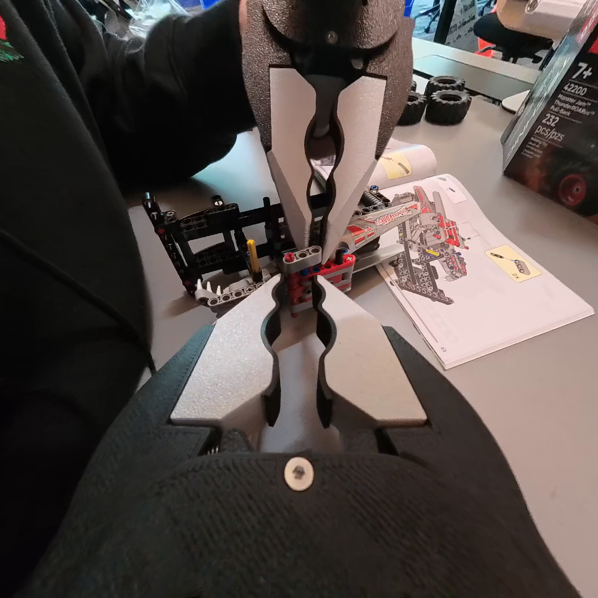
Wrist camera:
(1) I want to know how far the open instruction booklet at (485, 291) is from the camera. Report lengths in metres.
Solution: 0.201 metres, roughly.
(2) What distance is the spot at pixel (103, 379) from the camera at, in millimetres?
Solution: I'd say 154 millimetres.
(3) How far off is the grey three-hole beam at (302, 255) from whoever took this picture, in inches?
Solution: The depth is 5.7 inches.
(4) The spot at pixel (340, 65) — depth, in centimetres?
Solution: Looks like 14.0 centimetres.
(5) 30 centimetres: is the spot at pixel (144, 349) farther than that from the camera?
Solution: no
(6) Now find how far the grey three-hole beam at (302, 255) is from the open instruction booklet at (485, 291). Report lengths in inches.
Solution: Somewhere around 6.3 inches.
